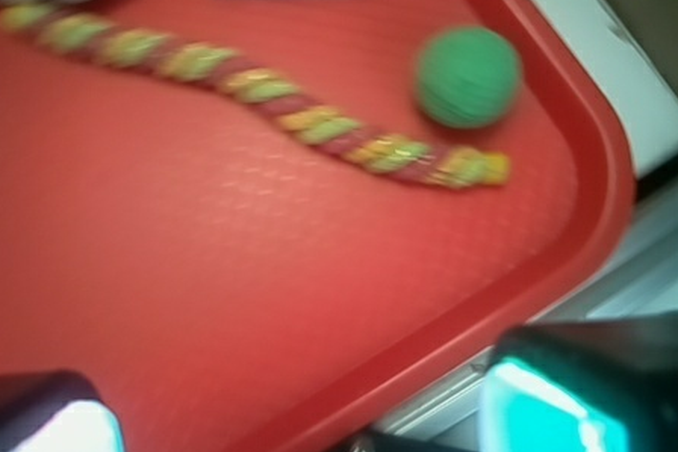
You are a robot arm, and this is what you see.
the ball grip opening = 1.7 in
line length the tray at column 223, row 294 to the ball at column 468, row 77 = 5.3 in
